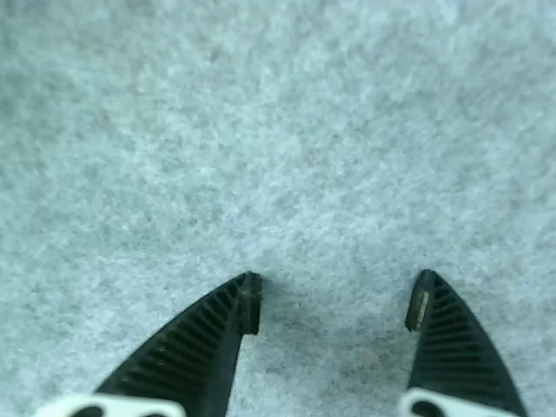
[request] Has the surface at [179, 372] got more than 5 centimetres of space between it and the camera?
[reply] yes
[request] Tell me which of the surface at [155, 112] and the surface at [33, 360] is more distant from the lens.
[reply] surface at [33, 360]
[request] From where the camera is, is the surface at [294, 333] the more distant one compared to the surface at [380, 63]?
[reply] yes
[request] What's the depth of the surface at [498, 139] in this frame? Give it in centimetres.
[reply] 9.6
